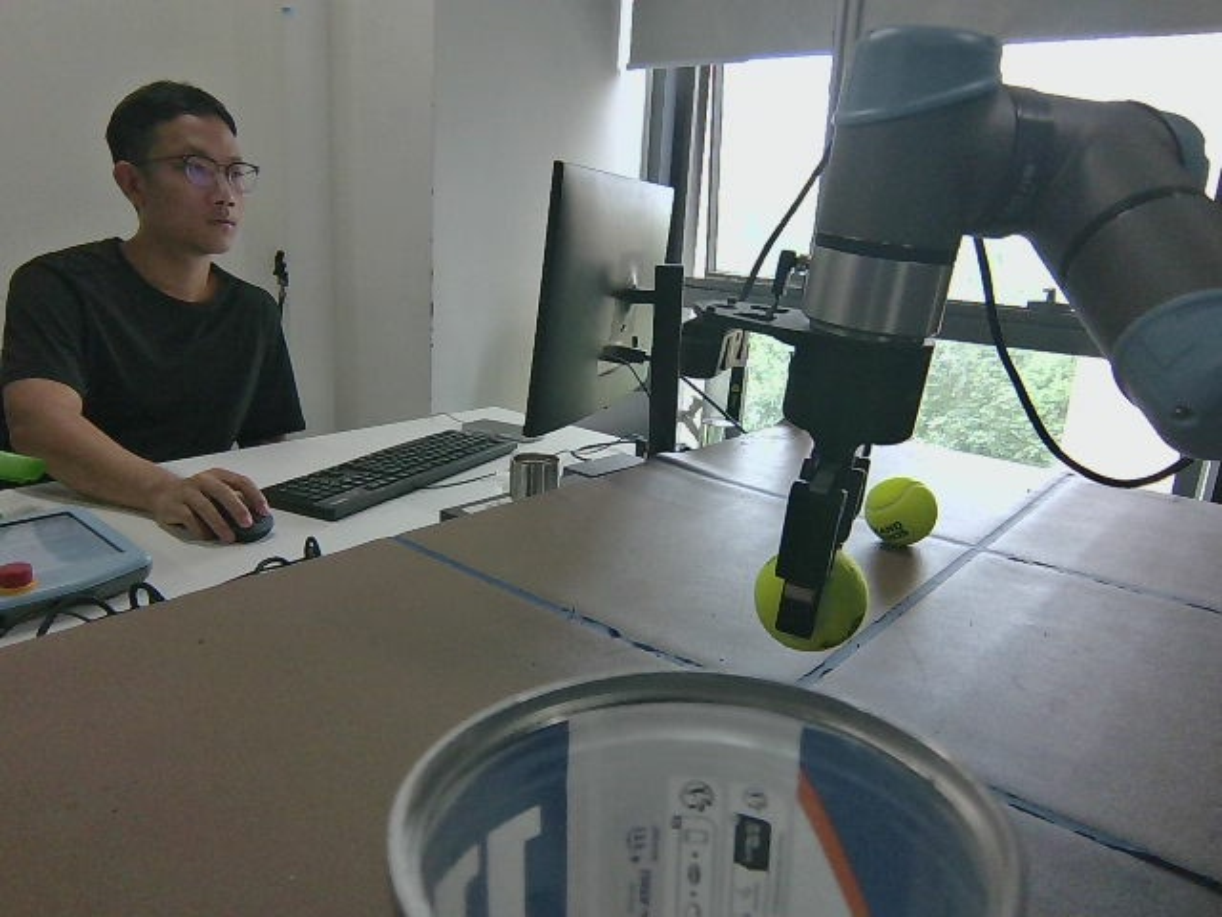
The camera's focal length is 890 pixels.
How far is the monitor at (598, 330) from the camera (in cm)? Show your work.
True size ≈ 31.5 cm
Edges: (589, 418), (616, 175)
Apparent size = √((616 - 589)² + (418 - 175)²) = 244 px
Distance = focal length × true size / apparent size = 890 × 31.5 / 244 = 114.9 cm
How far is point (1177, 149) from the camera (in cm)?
39.4
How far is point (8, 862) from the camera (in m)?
0.391
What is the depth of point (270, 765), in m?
0.471
